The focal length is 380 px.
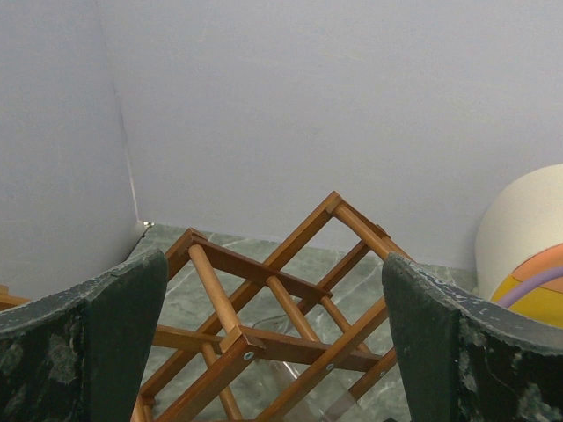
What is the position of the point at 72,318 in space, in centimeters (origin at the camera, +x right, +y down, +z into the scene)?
(-4.6, 2.4, 8.3)

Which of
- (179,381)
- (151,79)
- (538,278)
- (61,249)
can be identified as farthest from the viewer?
(151,79)

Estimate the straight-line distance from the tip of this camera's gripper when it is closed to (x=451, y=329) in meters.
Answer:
0.08

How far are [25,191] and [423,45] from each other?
513 millimetres

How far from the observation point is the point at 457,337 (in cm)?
8.5

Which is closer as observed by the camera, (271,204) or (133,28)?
(133,28)

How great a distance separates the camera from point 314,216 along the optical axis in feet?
1.31

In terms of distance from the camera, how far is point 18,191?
0.43 m

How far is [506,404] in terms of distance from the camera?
0.217 ft

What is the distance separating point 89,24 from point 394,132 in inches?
17.42

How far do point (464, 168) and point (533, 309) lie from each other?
23.0cm

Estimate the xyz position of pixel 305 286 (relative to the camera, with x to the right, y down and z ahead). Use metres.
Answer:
(0.029, 0.090, 0.455)

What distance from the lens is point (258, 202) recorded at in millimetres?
660

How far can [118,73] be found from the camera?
57.4 centimetres

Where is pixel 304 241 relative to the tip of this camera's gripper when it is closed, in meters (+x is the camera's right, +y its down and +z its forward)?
(0.028, 0.014, 0.258)

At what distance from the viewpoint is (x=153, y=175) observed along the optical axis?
26.29 inches

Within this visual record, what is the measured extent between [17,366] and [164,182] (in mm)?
633

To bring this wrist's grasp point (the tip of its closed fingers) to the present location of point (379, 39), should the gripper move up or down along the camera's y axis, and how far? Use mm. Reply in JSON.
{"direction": "up", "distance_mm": 240}

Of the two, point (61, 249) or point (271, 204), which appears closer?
point (61, 249)

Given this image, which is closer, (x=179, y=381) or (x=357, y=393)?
(x=357, y=393)

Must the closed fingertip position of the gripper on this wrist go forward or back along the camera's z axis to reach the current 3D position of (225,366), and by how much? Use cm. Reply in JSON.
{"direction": "forward", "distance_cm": 10.4}

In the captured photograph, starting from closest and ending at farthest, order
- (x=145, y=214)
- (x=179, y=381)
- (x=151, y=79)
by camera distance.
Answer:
(x=179, y=381) < (x=151, y=79) < (x=145, y=214)

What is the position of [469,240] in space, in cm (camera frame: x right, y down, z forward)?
(31.4, 4.9, 62.4)

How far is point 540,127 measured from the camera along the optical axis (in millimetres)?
508

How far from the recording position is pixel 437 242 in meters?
0.64

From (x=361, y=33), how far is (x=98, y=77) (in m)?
0.37

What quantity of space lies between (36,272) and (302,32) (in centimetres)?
45.3
